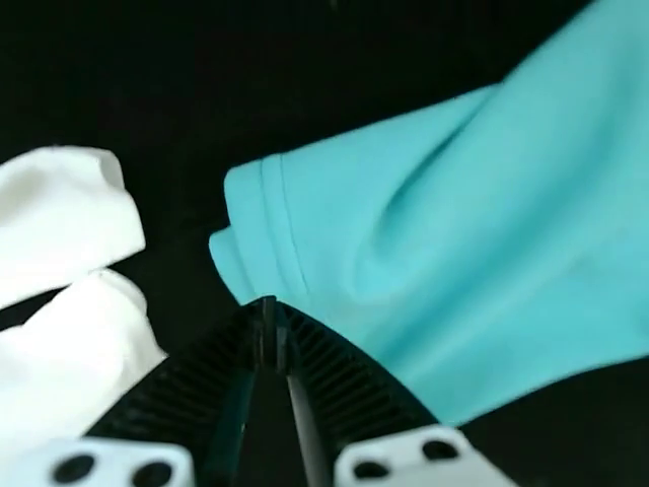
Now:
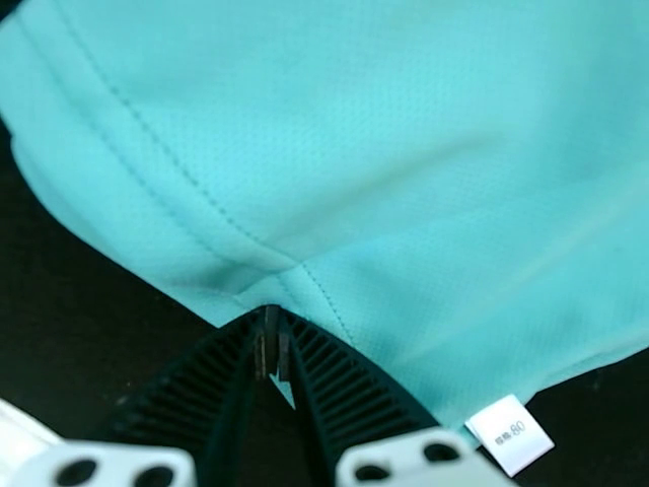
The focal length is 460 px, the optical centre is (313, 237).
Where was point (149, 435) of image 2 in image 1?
on the gripper
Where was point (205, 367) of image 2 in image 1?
on the gripper
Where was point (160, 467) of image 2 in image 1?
on the gripper
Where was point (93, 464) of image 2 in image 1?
on the gripper
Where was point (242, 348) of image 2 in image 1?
on the gripper
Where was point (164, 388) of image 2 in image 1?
on the gripper
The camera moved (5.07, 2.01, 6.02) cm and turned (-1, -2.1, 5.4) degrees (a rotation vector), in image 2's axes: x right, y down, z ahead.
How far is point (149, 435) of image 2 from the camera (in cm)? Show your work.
Match in image 1: it moves with the camera, so can't triangulate
Estimated depth: about 7.8 cm
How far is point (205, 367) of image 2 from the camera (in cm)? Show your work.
Match in image 1: it moves with the camera, so can't triangulate
Estimated depth: about 9.5 cm
